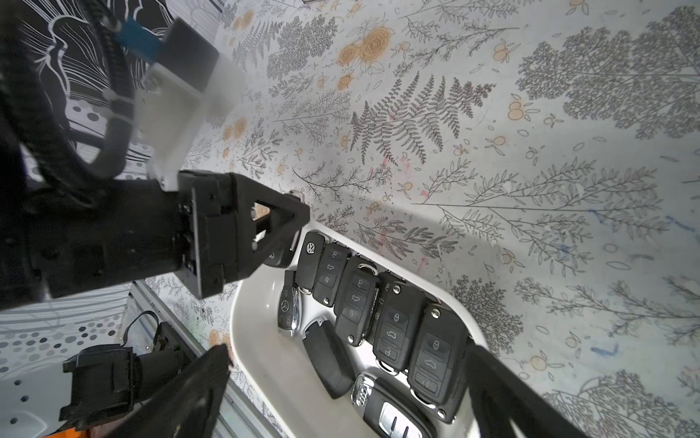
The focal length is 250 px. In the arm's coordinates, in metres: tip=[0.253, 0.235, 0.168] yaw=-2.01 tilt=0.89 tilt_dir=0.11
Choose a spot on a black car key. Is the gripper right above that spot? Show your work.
Black car key: pixel (385, 409)
Going straight down, the gripper lands at: (431, 325)
Gap right in the image ≈ -0.051 m
Gap up in the image ≈ -0.072 m
Image right, in the arm's axes = (cos(yaw), sin(yaw)) = (cos(-2.01), sin(-2.01)) = (-0.425, -0.905)
Image up, in the arm's axes = (-sin(yaw), cos(yaw)) = (0.905, -0.425)
Move = gap right * image right + gap up * image up = -0.051 * (-0.425, -0.905) + (-0.072) * (0.905, -0.425) = (-0.043, 0.077) m
New position = tip + move = (0.253, 0.235) + (-0.043, 0.077) = (0.210, 0.312) m
Length of the move = sqrt((-0.043)^2 + 0.077^2) = 0.088 m
Lined up (within 0.02 m)? 0.088 >= 0.02, so no
